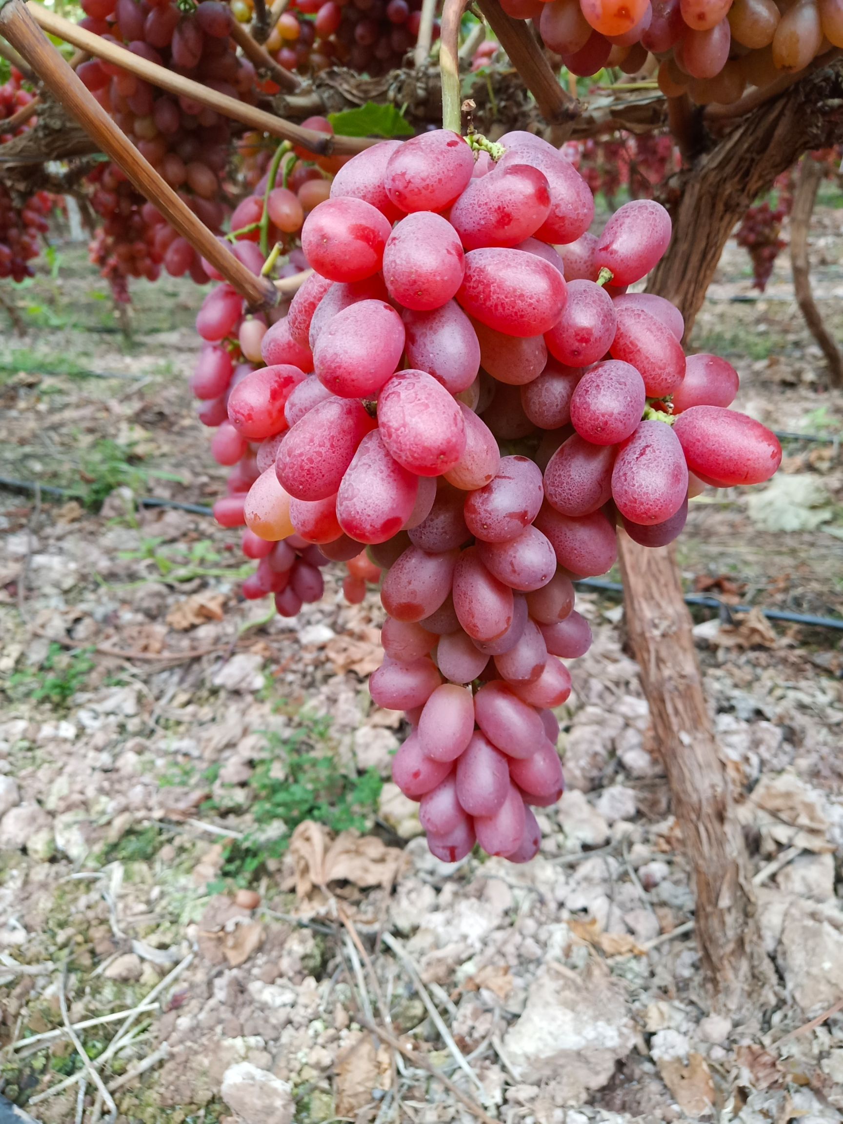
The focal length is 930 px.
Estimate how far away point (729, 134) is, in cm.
38.2
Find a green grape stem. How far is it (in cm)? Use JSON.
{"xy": [267, 194], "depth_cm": 36.3}
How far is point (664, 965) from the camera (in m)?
0.473
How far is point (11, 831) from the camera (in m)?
0.557
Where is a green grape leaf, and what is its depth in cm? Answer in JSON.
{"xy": [371, 121], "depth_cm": 38.3}
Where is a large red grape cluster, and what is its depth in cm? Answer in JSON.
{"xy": [473, 445], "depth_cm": 23.9}
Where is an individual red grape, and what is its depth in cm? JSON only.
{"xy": [374, 492], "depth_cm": 22.8}
